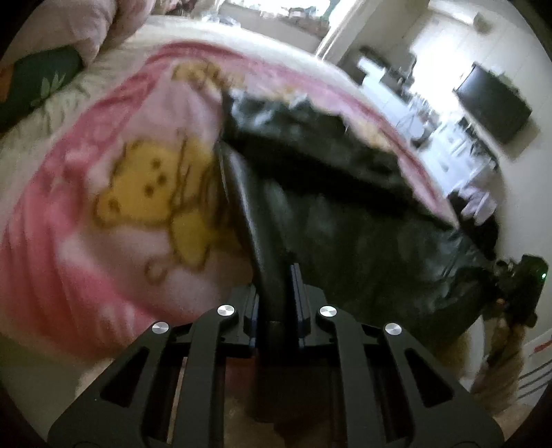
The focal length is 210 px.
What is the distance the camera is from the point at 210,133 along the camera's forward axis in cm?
28.6

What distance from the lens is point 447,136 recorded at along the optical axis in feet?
3.88

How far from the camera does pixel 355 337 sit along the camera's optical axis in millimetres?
63

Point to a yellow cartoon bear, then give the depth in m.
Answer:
[104,213], 0.151 m

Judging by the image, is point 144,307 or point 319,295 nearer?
point 319,295

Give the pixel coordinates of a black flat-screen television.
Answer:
(493, 103)

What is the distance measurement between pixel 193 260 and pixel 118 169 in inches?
5.49

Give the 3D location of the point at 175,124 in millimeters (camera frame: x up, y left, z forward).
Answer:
(142, 150, 269)

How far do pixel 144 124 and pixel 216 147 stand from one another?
0.12 metres

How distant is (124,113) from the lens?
239mm

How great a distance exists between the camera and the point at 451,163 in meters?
1.16

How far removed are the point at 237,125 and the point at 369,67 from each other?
2.61m

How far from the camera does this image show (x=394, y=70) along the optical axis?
179.3cm

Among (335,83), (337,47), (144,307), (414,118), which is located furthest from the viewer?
(337,47)

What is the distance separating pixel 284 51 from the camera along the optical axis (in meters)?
0.98

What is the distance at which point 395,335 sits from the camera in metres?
0.06

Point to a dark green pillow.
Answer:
(41,79)

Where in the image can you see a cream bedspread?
(269,55)

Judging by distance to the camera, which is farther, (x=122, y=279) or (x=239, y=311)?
(x=122, y=279)

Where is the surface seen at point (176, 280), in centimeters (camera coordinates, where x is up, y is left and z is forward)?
(-5.0, 8.3, 15.8)

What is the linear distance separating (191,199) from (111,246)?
97 millimetres
